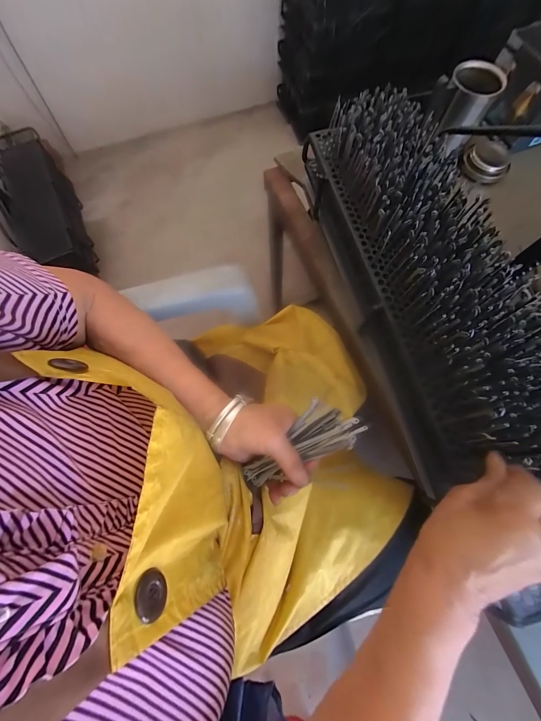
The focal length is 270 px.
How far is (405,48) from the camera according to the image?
913 mm

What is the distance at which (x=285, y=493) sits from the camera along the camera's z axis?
0.268m

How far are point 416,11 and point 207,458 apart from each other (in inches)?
55.51

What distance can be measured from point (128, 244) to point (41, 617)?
1379 millimetres

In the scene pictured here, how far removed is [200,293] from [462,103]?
1.582 ft

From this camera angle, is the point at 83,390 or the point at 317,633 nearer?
the point at 83,390

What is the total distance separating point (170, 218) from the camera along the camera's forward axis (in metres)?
1.144

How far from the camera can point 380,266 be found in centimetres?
33.2

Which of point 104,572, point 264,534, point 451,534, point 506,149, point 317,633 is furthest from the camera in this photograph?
point 506,149

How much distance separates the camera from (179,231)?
3.849 ft

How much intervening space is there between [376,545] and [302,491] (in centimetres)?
12.5

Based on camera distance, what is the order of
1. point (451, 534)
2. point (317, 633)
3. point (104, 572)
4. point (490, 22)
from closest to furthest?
point (104, 572) → point (451, 534) → point (317, 633) → point (490, 22)

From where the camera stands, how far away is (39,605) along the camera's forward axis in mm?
117

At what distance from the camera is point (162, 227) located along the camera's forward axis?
3.832 ft

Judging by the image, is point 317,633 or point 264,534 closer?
point 264,534

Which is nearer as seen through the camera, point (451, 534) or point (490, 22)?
point (451, 534)

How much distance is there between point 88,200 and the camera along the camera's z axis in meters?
1.158

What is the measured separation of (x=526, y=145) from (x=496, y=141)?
5.5cm

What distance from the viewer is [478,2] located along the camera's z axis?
2.746ft

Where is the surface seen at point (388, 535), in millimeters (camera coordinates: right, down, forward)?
(151, 226, 348)

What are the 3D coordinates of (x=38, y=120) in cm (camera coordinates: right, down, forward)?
(-83.5, -86.7, 97.4)

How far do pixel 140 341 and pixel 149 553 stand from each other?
0.596 ft

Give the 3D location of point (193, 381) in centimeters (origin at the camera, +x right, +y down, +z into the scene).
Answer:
(-7.7, 2.1, 26.8)
